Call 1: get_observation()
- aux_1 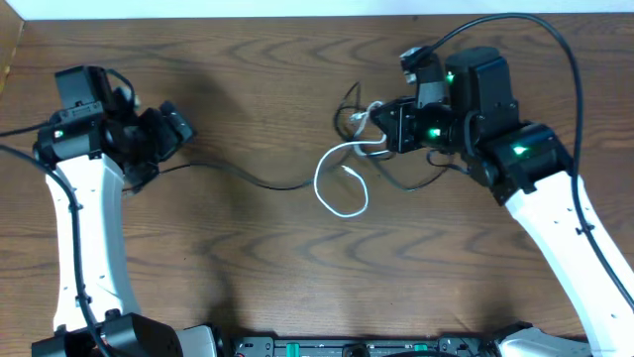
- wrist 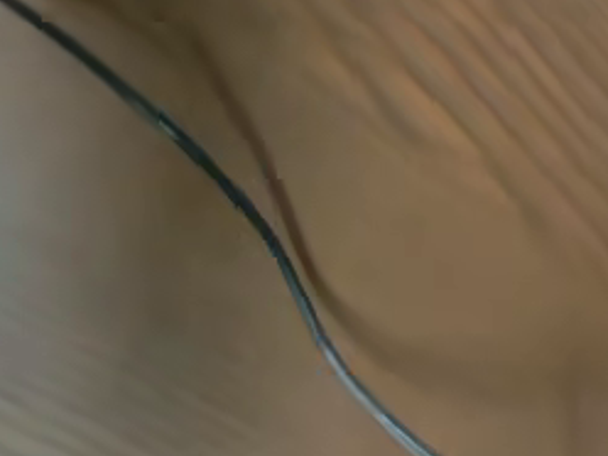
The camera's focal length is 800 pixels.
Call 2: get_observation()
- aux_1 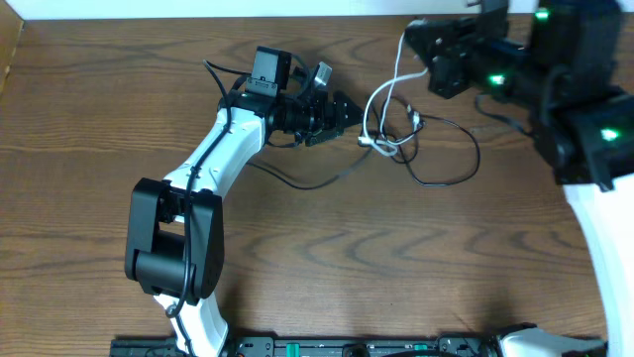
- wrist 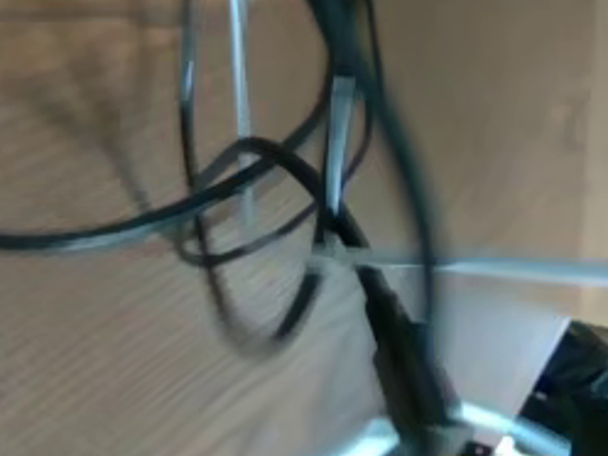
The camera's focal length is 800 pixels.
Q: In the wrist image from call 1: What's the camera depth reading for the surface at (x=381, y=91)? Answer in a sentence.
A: The depth is 31.7 cm.
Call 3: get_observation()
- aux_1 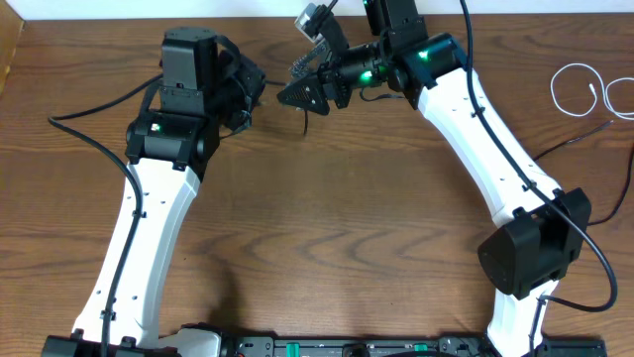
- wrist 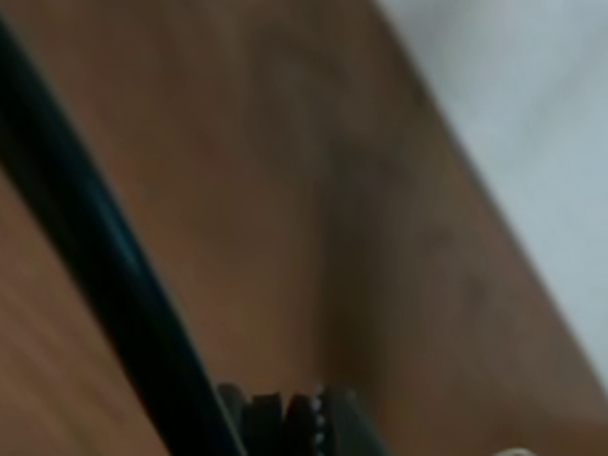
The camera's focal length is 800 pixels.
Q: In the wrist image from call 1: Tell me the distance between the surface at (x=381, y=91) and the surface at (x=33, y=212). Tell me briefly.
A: approx 14.1 cm
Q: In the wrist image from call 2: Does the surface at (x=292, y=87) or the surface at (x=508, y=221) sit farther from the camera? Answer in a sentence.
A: The more distant is the surface at (x=508, y=221).
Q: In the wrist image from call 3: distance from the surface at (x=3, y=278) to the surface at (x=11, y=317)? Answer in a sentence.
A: It's about 2.0 cm.
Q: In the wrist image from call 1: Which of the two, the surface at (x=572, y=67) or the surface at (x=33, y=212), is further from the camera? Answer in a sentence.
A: The surface at (x=572, y=67) is deeper.
